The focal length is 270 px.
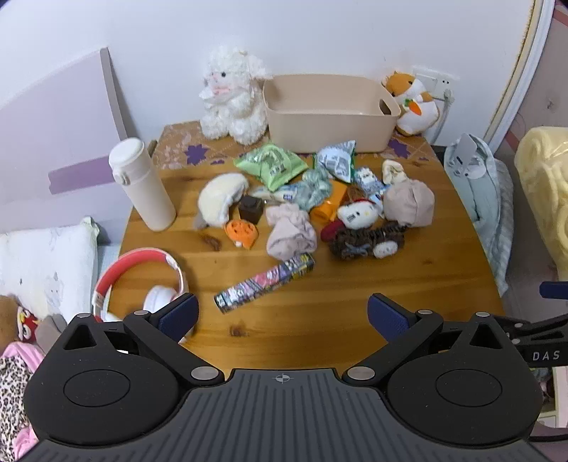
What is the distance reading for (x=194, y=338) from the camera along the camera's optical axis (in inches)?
14.32

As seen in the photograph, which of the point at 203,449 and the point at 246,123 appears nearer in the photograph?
the point at 203,449

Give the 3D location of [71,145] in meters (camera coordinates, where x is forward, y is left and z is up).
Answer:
(0.477, 0.558, 0.243)

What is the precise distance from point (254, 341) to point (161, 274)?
0.20 meters

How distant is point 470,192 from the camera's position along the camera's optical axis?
62.1 cm

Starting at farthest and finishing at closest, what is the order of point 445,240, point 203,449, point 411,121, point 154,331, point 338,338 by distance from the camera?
point 411,121 > point 445,240 > point 338,338 > point 154,331 > point 203,449

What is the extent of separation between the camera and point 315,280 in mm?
421

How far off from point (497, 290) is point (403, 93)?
528 millimetres

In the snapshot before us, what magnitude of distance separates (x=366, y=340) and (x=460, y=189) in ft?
1.77

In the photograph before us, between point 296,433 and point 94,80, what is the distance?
2.332 feet

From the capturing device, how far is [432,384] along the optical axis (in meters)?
0.05

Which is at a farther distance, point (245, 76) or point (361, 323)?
point (245, 76)

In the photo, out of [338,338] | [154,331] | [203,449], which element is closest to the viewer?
[203,449]

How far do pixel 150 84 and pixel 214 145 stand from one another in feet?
0.78

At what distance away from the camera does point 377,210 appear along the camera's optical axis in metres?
0.46

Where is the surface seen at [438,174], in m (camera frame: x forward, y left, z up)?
(0.580, -0.379, 0.166)

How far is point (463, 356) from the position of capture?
0.06 m

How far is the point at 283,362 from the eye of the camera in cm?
34.5

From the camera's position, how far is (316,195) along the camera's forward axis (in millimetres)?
454

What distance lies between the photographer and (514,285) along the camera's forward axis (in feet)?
2.12

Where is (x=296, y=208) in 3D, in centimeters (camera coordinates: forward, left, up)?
(45.0, -1.4, 5.3)

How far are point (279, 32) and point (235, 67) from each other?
0.13 m

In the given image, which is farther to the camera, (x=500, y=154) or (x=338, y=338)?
(x=500, y=154)
